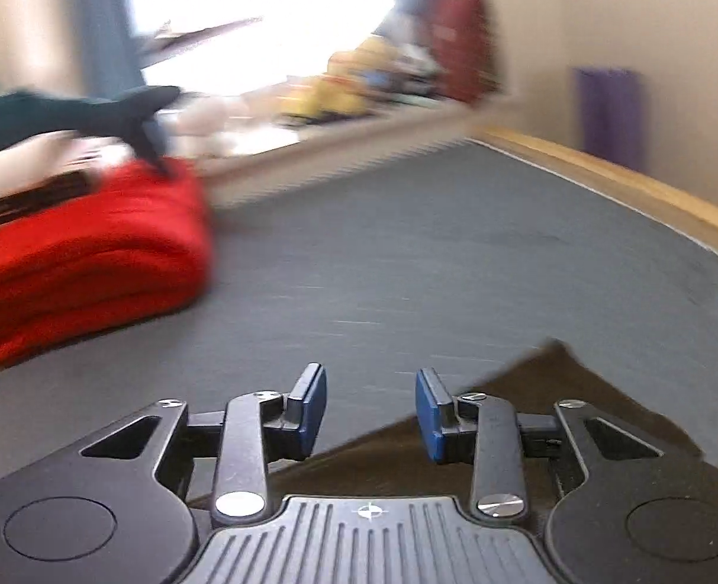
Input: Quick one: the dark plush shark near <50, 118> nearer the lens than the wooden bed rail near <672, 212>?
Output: No
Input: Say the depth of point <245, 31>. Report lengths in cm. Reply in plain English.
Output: Roughly 169.1 cm from the viewpoint.
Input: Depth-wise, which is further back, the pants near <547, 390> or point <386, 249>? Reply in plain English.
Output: It's point <386, 249>.
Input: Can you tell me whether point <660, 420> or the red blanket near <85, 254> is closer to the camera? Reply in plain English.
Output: Point <660, 420> is closer.
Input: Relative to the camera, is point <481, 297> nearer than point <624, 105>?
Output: Yes
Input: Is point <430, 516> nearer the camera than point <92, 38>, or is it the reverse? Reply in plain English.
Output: Point <430, 516> is nearer the lens.
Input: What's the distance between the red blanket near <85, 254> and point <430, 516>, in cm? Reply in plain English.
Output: Roughly 76.8 cm.
